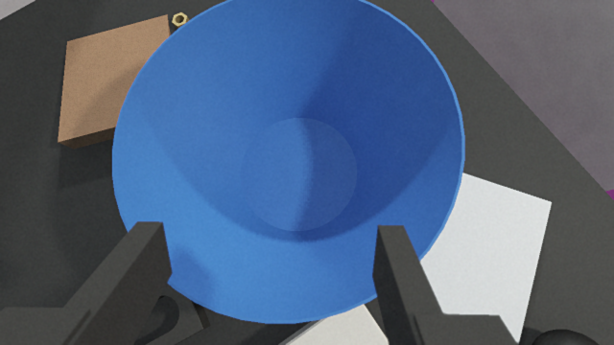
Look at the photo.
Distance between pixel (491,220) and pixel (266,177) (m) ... 0.165
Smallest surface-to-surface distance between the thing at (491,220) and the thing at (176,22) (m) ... 0.257
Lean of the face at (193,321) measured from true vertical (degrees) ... 89
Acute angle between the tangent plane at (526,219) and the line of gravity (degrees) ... 90
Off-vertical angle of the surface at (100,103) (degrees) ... 81
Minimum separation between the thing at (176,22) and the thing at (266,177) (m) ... 0.104
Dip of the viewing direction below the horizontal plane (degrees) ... 74
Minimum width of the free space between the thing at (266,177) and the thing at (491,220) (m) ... 0.040
